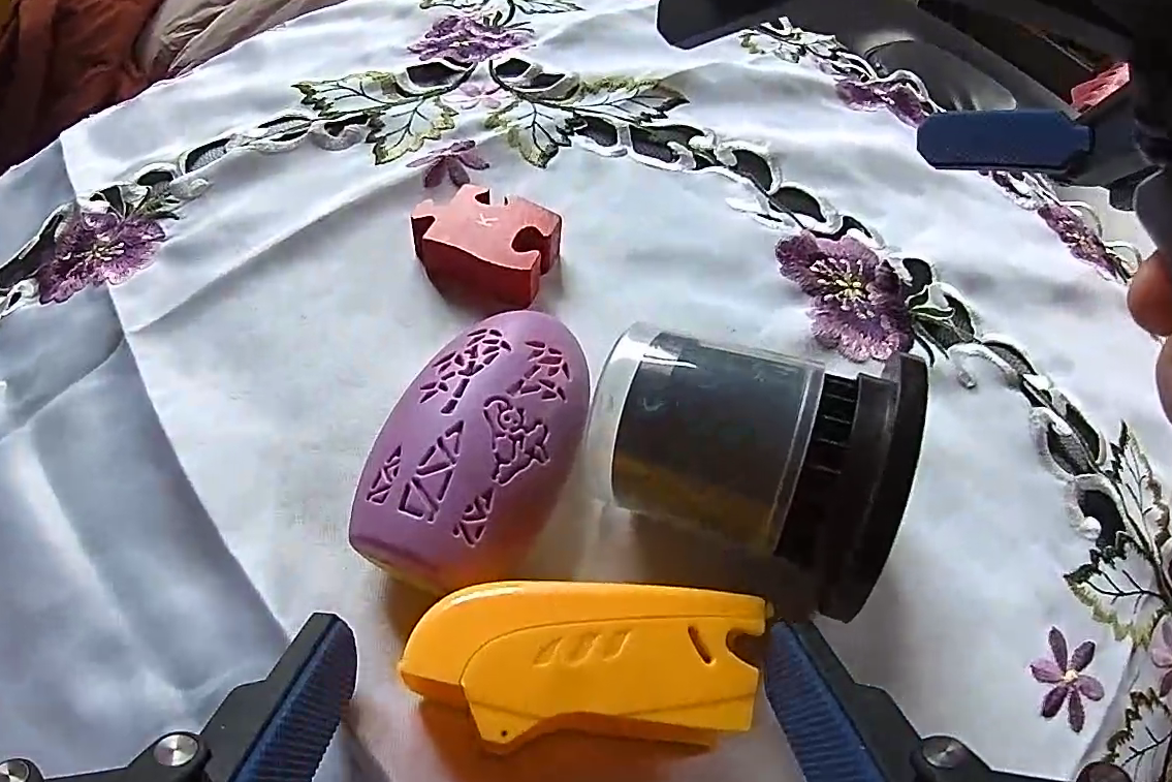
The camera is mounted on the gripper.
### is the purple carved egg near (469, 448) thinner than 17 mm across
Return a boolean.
false

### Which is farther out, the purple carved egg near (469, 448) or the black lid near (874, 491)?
the purple carved egg

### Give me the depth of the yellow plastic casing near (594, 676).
about 105 mm

